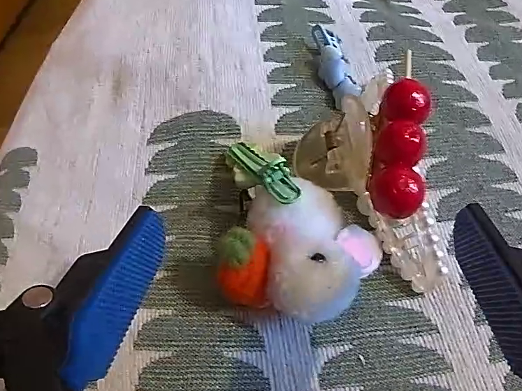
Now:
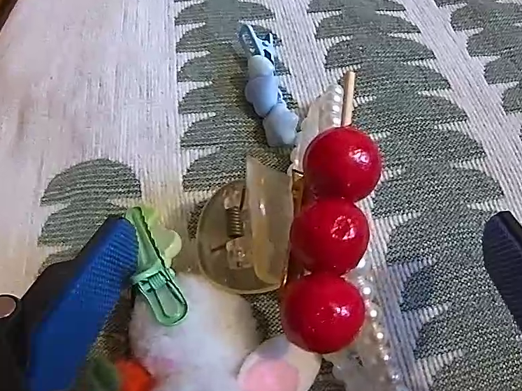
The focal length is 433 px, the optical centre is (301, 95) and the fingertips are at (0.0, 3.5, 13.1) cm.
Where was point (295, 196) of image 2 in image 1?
[371, 127]
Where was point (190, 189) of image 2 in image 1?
[280, 134]
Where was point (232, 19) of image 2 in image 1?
[302, 22]
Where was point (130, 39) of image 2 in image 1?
[221, 28]
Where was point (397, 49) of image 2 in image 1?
[426, 51]
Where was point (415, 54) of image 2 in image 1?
[439, 56]
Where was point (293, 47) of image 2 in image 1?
[350, 45]
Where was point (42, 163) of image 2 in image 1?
[145, 115]
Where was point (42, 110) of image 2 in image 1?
[140, 76]
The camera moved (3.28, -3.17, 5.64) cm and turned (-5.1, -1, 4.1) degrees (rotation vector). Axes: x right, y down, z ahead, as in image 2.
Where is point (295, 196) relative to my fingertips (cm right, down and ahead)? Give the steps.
In image 1: (371, 127)
Lens distortion: small
Corrected for the turn = (371, 127) rotated by (5.1, 1, -4.1) degrees = (379, 83)
Parallax in y = 83 − 196 = -113 px
Pixels from centre = 83 − 95 = -12 px
Depth = (focal length × move down − pixels from centre × move ahead) / parallax = (433 × (-3.17) − (-12) × 5.64) / (-113) = (-1372.61 − (-67.68)) / (-113) = -1304.93 / (-113) = 11.5 cm
Right of the camera = (x − centre x) × depth / focal length = (295 − 301) × 11.5 / 433 = -0.2 cm
Down from the camera = (y − centre y) × depth / focal length = (196 − 95) × 11.5 / 433 = 2.7 cm
Offset = (right, down, depth) − fingertips = (-0.2, 2.7, 11.5) − (0.0, 3.5, 13.1) = (-0.2, -0.8, -1.6) cm
Is that point where the fingertips would close? maybe
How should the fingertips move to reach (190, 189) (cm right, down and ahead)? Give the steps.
In image 1: (280, 134)
Lens distortion: small
Corrected for the turn = (280, 134) rotated by (5.1, 1, -4.1) degrees = (289, 96)
Parallax in x = 289 − 190 = 99 px
Pixels from centre = 289 − 301 = -12 px
Depth = (focal length × move right − pixels from centre × move ahead) / parallax = (433 × 3.28 − (-12) × 5.64) / 99 = (1420.24 − (-67.68)) / 99 = 1487.92 / 99 = 15.0 cm
Right of the camera ≈ -4.0 cm
Down from the camera ≈ 3.4 cm
Offset = (right, down, depth) − fingertips = (-4.0, 3.4, 15.0) − (0.0, 3.5, 13.1) = (-4.0, -0.1, 1.9) cm
Is that point where the fingertips would close? no
